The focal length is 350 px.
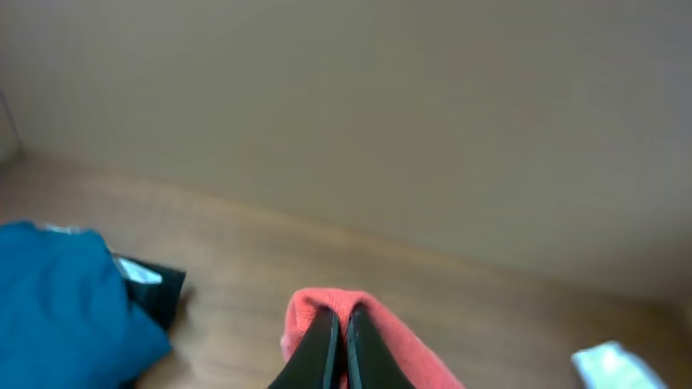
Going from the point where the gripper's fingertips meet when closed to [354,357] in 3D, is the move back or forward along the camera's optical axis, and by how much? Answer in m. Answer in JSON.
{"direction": "back", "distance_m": 0.030}

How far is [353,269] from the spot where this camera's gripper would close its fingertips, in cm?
60.7

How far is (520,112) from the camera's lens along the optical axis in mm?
532

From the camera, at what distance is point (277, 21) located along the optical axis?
473 mm

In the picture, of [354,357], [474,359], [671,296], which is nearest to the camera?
[354,357]

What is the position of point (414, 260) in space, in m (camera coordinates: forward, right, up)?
(0.746, 0.145, -0.139)

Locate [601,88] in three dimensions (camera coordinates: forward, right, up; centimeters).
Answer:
(49.4, 36.3, 15.3)

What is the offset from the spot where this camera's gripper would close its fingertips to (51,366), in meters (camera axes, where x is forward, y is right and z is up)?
(0.268, -0.307, -0.145)

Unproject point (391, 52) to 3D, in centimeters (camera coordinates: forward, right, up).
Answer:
(48.7, 6.3, 19.9)

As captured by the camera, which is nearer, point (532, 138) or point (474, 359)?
point (532, 138)

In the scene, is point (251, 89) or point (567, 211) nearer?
point (251, 89)

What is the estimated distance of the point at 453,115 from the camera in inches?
21.50

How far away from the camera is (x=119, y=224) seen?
2.080 ft

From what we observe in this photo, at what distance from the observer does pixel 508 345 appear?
2.158 feet

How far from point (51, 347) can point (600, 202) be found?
2.777 ft

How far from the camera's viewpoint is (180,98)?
1.894ft

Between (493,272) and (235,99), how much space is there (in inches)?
25.18

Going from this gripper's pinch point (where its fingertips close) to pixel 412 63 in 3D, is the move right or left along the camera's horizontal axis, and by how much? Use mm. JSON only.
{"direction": "right", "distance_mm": 94}

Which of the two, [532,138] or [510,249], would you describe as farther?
[510,249]

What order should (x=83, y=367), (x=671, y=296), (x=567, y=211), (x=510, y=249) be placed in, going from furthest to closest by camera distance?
(x=671, y=296) > (x=510, y=249) > (x=567, y=211) > (x=83, y=367)

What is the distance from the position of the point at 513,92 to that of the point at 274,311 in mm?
511

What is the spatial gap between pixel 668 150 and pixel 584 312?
39.1cm

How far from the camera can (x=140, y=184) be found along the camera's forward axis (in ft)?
2.331

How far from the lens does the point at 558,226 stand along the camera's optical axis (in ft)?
2.303

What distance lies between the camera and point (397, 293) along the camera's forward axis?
678 mm

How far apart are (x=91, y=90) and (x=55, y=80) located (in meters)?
0.058

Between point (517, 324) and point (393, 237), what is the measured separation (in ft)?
0.989
